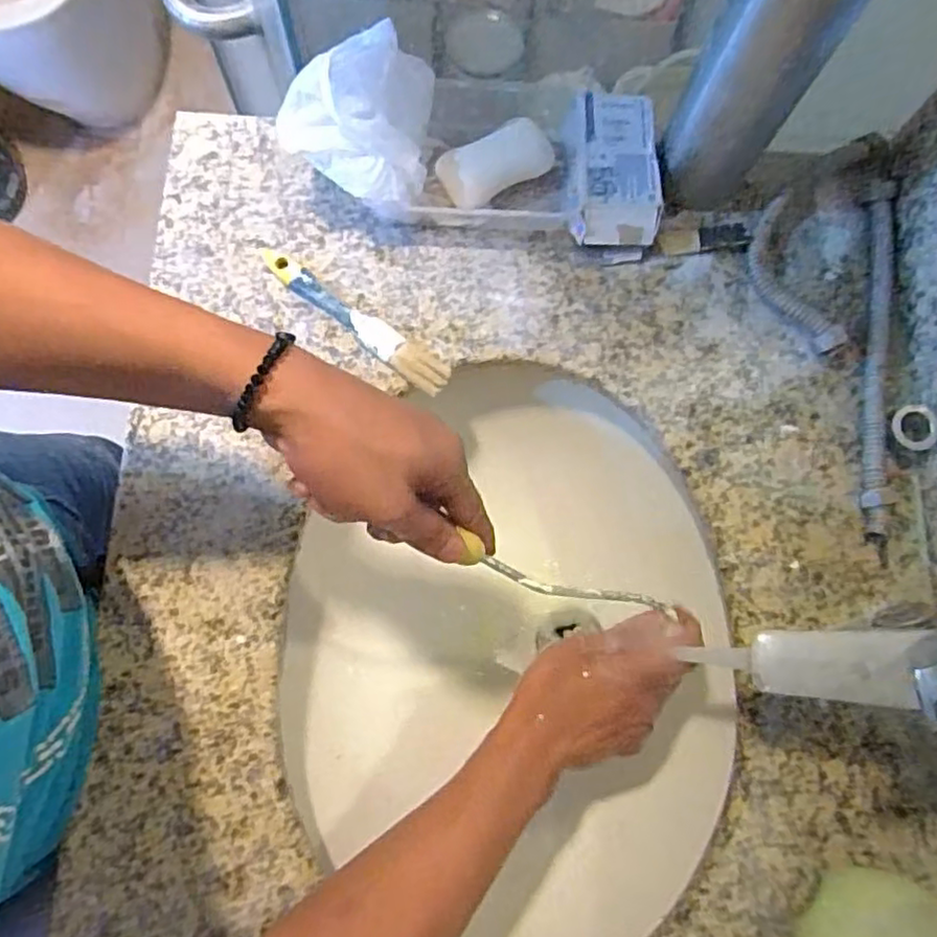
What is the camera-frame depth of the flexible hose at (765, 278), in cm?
53.5
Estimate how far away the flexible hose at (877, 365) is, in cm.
52.7
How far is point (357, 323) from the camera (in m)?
0.515
